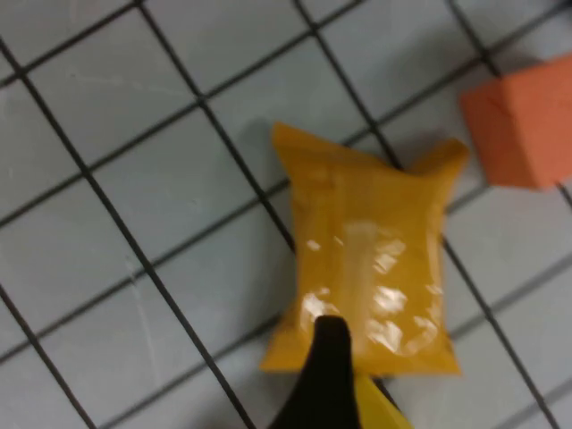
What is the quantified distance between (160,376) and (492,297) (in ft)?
0.400

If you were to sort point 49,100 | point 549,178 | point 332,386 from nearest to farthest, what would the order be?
point 332,386
point 549,178
point 49,100

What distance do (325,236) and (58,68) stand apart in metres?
0.110

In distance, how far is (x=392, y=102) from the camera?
193mm

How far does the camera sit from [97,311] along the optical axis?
0.192m

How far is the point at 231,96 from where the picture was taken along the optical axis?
0.191 m

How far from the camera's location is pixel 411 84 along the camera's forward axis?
7.60 inches

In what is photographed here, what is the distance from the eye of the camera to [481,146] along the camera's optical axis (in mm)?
189

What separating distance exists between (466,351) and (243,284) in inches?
3.29

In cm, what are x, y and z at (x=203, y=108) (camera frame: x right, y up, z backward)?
(-2.8, 4.0, -19.1)

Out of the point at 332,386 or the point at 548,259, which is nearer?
the point at 332,386

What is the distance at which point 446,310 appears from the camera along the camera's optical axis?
19.5 cm

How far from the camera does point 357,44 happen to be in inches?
7.57

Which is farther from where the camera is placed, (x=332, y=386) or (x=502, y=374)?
(x=502, y=374)

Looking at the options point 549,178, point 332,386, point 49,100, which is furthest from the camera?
point 49,100

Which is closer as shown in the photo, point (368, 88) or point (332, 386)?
point (332, 386)

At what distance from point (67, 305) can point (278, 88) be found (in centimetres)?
10.7

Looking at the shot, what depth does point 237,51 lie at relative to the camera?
19.1 centimetres

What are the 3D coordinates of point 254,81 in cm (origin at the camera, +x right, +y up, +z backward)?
(-1.0, 5.0, -19.1)

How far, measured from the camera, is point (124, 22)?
18.9cm

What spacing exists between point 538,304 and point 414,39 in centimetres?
10.5

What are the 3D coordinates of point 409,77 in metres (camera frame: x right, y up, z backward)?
(0.045, 0.052, -0.193)

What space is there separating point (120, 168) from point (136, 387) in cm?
7.8
